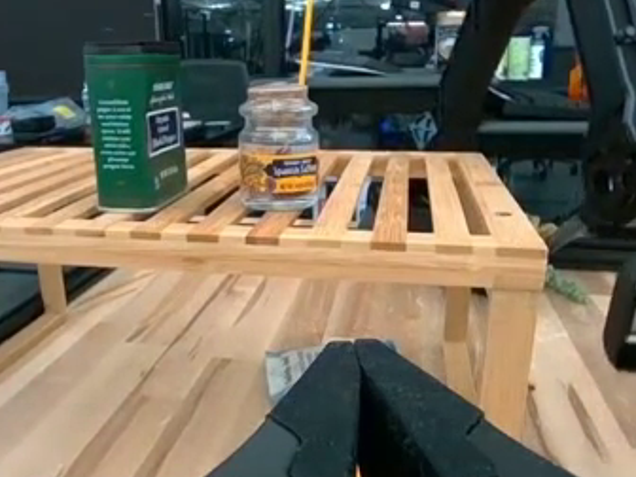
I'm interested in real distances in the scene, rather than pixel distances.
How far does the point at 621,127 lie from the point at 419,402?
1.216 ft

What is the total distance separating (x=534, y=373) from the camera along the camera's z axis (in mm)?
489

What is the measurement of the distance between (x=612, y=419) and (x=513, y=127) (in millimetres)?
722

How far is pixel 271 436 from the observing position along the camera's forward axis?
0.068 meters

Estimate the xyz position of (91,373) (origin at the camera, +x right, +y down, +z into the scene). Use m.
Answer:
(-0.179, 0.107, 0.471)

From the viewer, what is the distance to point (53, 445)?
38.2 centimetres

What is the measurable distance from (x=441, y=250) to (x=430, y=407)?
0.186m

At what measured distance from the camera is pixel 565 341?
0.542 meters

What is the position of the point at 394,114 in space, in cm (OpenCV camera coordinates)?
(15.9, -26.0, 131.9)

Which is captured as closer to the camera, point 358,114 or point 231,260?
point 231,260

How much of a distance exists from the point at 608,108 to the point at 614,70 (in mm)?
24

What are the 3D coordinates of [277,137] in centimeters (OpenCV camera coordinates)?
(-2.0, -4.8, 29.3)

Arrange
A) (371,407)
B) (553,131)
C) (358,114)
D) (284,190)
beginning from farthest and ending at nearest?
(358,114)
(553,131)
(284,190)
(371,407)

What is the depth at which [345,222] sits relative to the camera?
29.1cm

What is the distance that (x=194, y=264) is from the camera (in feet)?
0.897

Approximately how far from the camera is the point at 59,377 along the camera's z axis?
0.464m

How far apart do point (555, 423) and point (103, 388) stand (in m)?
0.325

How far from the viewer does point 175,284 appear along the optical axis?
646 millimetres

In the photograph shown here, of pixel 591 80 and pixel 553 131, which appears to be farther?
pixel 553 131

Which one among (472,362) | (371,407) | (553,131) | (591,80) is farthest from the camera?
(553,131)

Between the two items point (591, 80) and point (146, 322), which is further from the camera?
point (146, 322)

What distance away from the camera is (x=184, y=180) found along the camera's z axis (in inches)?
13.61

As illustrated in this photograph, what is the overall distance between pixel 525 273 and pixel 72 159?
0.360 metres
